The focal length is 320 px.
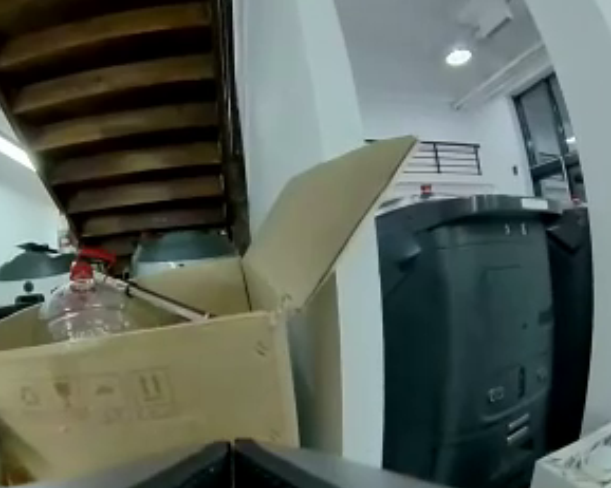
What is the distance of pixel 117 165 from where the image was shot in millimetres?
1791

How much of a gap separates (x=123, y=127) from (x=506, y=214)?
184.0 cm

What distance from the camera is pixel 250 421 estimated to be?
355 millimetres

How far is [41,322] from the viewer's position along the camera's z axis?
22.17 inches

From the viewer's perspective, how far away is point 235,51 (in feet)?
5.82

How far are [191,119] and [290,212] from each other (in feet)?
4.55

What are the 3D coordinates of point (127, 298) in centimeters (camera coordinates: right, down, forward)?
(-42.2, 12.8, 67.7)

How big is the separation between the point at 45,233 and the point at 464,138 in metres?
7.44

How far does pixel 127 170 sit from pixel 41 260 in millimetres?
861

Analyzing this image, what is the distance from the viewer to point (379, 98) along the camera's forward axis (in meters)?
5.85

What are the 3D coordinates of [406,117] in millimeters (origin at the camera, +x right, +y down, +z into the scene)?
(1951, -2381, 5998)

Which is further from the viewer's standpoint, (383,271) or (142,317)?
(383,271)

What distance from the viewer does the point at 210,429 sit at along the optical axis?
1.126 ft

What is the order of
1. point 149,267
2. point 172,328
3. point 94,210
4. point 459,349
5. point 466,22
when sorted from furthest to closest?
point 466,22
point 94,210
point 149,267
point 459,349
point 172,328

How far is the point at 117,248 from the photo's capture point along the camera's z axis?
2193 millimetres

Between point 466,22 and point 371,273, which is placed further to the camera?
point 466,22

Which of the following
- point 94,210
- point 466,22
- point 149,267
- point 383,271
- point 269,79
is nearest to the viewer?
point 383,271

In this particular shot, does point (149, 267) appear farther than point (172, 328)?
Yes

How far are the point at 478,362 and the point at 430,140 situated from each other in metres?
6.14

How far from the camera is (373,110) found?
19.067 feet

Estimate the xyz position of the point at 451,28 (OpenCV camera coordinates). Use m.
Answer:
(2.607, -3.662, 5.001)

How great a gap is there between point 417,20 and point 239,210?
479.2cm

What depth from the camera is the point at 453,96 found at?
624.2cm
